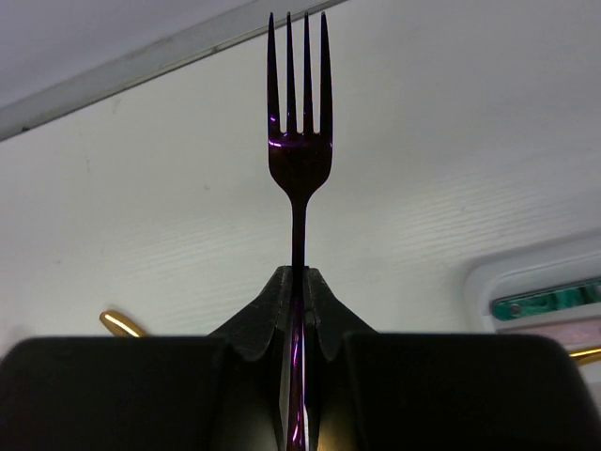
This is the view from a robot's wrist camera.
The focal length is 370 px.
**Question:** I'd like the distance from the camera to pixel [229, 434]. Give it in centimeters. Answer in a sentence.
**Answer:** In camera coordinates, pixel [229, 434] has a depth of 4.9 cm.

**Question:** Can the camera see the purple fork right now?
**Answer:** Yes

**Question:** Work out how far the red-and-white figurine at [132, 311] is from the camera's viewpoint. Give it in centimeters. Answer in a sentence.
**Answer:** No red-and-white figurine in view, so I can't say.

